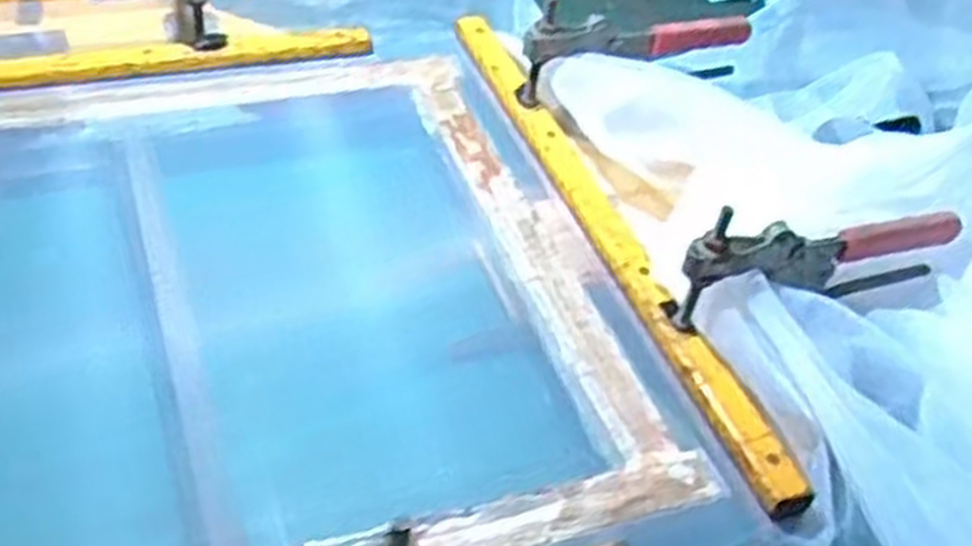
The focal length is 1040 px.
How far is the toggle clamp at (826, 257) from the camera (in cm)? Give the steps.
Opposite edges: (663, 303), (957, 236)
True size ≈ 21.3 cm
Size in the image = sqrt((957 - 663)^2 + (303 - 236)^2) = 302 px
Distance from the camera = focal length * true size / size in the image = 1040 * 21.3 / 302 = 73.4 cm
